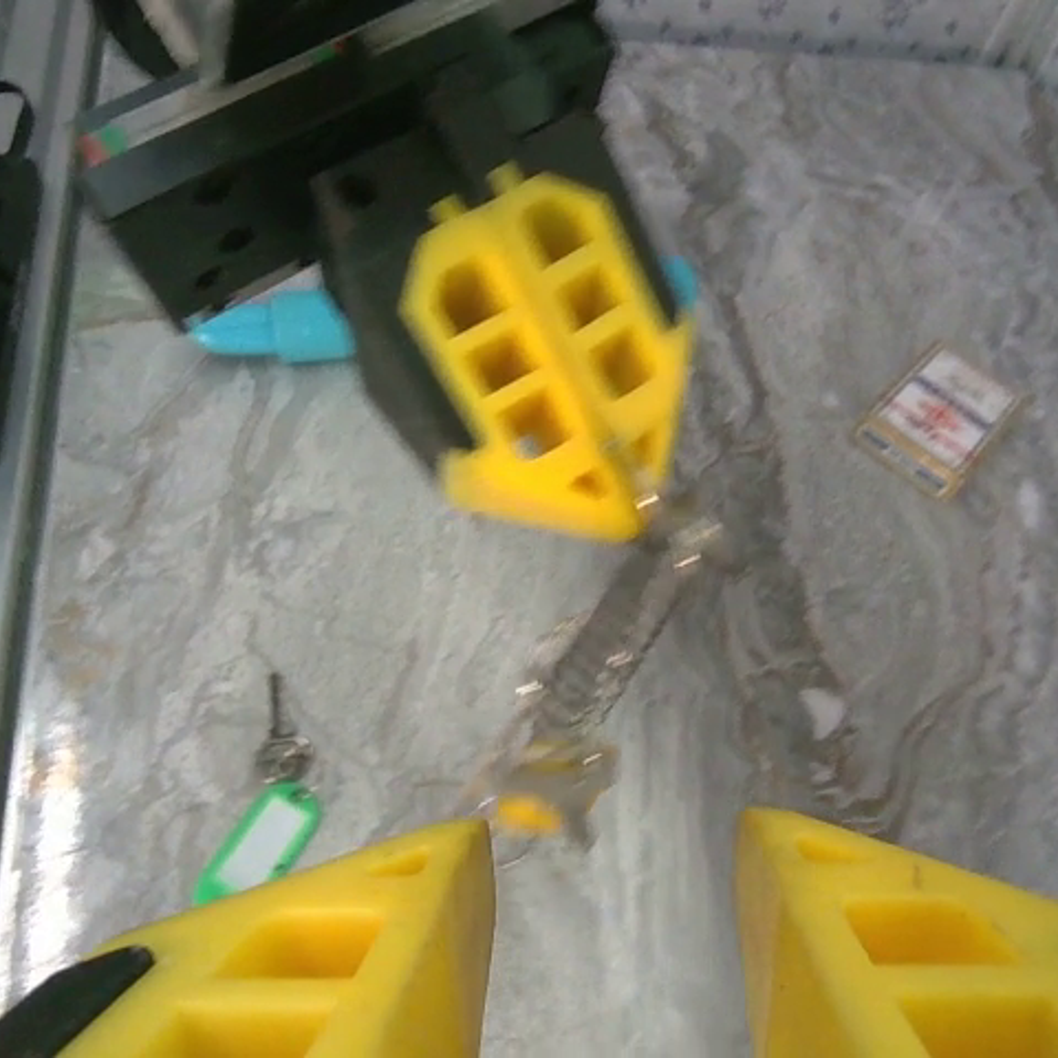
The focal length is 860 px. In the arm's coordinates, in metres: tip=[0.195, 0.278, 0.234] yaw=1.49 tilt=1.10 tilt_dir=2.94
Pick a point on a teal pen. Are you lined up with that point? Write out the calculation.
Teal pen: at (307, 331)
Where the gripper would land if it went straight down: below the picture
Gap right in the picture ≈ -0.095 m
Gap up in the picture ≈ 0.274 m
Picture right, in the arm's axes = (cos(yaw), sin(yaw)) = (cos(1.49), sin(1.49)) = (0.081, 0.997)
Picture up, in the arm's axes = (-sin(yaw), cos(yaw)) = (-0.997, 0.081)
Move = gap right × picture right + gap up × picture up = -0.095 × (0.081, 0.997) + 0.274 × (-0.997, 0.081) = (-0.281, -0.073) m
New position = tip + move = (0.195, 0.278) + (-0.281, -0.073) = (-0.086, 0.205) m
Distance to move = √((-0.281)² + (-0.073)²) = 0.290 m
Lined up (within 0.02 m)? 0.290 ≥ 0.02, so no
